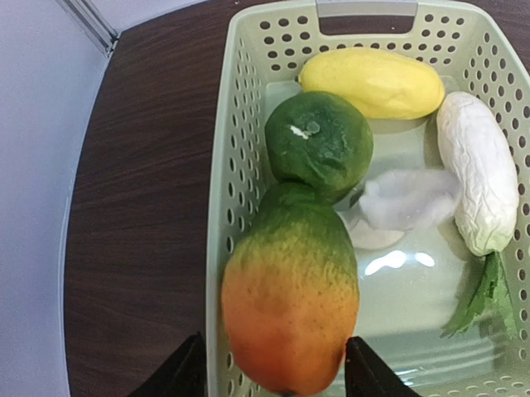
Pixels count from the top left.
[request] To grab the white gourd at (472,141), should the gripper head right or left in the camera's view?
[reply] right
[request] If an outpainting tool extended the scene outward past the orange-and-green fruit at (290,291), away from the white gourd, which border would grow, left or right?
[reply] left
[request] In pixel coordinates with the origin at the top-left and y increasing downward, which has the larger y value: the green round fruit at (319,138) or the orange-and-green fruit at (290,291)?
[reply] the orange-and-green fruit
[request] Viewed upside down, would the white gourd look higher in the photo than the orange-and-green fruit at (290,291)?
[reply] no
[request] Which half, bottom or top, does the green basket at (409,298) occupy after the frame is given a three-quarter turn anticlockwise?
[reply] bottom
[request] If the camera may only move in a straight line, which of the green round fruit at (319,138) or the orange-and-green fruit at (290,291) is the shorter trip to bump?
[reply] the orange-and-green fruit
